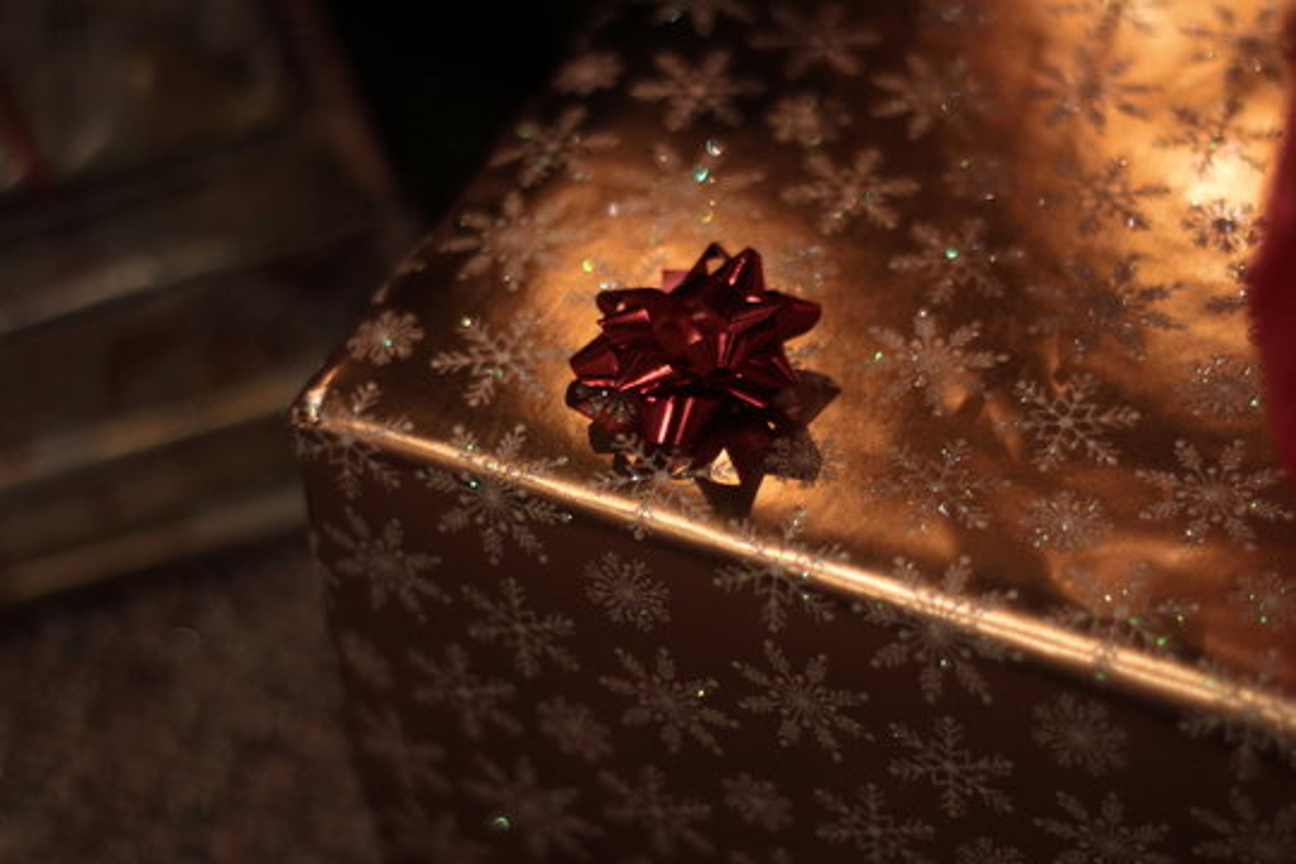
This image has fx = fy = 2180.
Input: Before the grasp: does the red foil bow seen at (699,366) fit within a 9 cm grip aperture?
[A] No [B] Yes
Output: [B] Yes
